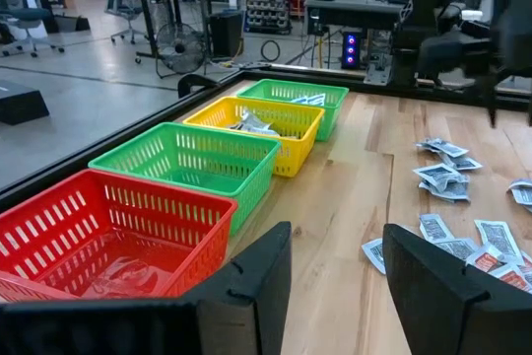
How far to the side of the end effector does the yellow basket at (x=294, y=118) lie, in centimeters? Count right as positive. -3.7
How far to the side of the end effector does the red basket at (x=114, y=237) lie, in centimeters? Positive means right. -19.3
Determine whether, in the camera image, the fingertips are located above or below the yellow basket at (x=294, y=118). below
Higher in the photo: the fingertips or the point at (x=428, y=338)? the fingertips
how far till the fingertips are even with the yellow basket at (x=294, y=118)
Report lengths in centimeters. 37.2
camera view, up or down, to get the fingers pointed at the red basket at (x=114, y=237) down
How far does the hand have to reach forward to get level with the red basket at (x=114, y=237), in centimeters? 16.0
